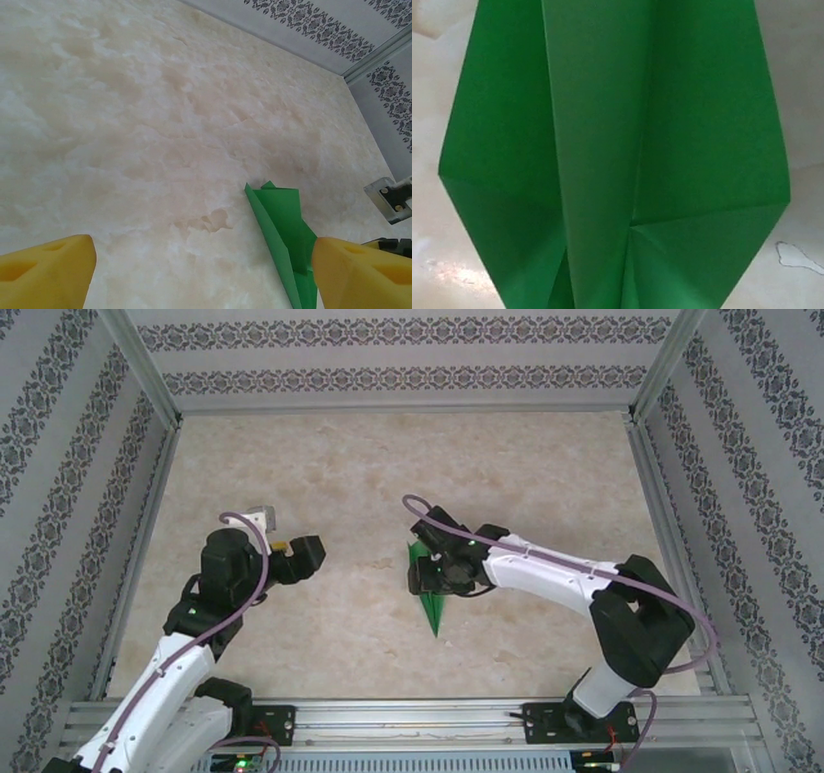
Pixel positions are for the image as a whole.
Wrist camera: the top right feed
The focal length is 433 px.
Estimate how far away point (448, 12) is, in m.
0.145
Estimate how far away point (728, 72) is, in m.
0.106
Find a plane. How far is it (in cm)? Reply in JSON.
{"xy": [650, 112], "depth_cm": 12.4}
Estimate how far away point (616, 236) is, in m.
0.125
